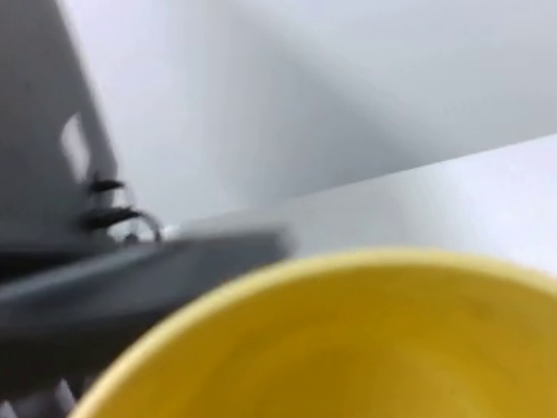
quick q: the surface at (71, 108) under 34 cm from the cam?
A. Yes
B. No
B. No
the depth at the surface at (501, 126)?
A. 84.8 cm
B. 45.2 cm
A. 84.8 cm
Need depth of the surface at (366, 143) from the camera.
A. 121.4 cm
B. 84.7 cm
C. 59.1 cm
B. 84.7 cm
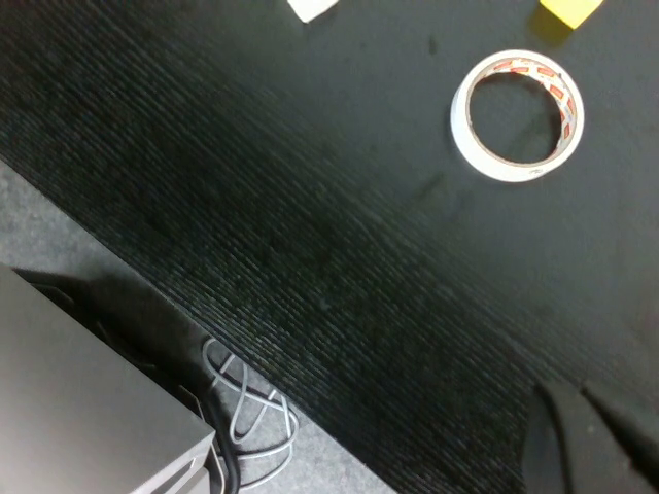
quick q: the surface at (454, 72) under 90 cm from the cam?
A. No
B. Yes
B. Yes
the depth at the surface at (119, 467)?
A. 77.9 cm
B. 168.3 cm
A. 77.9 cm
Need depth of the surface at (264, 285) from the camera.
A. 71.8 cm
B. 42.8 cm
B. 42.8 cm
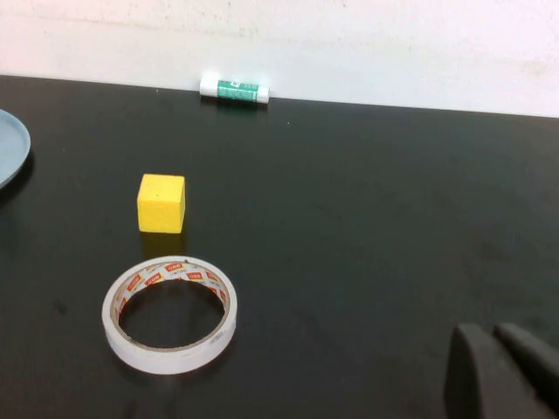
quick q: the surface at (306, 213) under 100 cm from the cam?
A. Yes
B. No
A. Yes
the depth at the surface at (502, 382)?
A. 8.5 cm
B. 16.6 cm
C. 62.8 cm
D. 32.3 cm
A. 8.5 cm
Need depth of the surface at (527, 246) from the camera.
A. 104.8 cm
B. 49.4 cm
B. 49.4 cm
